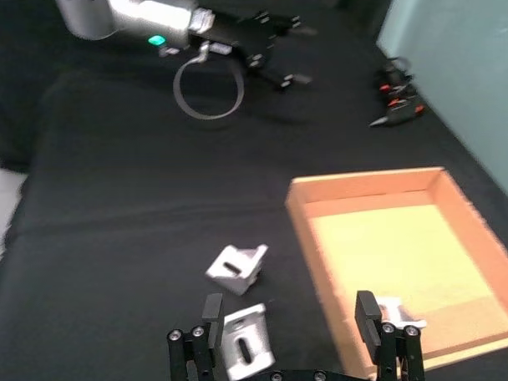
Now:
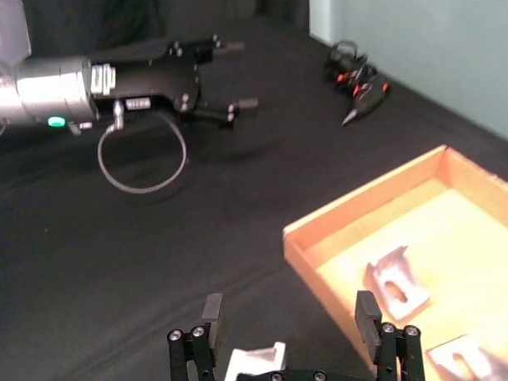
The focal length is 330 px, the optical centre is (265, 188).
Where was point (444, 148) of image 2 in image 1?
[441, 169]
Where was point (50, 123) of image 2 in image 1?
[150, 39]
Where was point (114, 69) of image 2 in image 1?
[213, 16]
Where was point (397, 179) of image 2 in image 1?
[394, 178]
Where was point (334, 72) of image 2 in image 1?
[382, 81]
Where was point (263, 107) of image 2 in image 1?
[313, 87]
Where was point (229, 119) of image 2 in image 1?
[282, 86]
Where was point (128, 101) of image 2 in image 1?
[215, 44]
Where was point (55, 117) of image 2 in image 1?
[158, 36]
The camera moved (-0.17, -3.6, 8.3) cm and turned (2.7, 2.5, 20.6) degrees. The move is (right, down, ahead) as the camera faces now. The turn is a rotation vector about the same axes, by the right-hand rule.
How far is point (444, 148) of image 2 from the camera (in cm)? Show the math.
Match in image 1: (441, 169)
Lens distortion: small
With the camera's turn undone = (441, 169) rotated by (-2.7, -2.5, -20.6) degrees = (408, 128)
Shift in x = 408 - 444 = -36 px
Pixels from centre = 408 - 265 = 143 px
Depth = (focal length × move right - pixels from centre × move ahead) / shift = (330 × (-0.17) - 143 × 8.3) / (-36) = (-56.1 - 1186.9) / (-36) = -1243 / (-36) = 34.5 cm
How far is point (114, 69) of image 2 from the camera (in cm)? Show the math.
Match in image 1: (213, 16)
Lens distortion: small
With the camera's turn undone = (213, 16) rotated by (-2.7, -2.5, -20.6) degrees = (146, 64)
Shift in x = 146 - 114 = 32 px
Pixels from centre = 146 - 265 = -119 px
Depth = (focal length × move right - pixels from centre × move ahead) / shift = (330 × (-0.17) - (-119) × 8.3) / 32 = (-56.1 - (-987.7)) / 32 = 931.6 / 32 = 29.1 cm
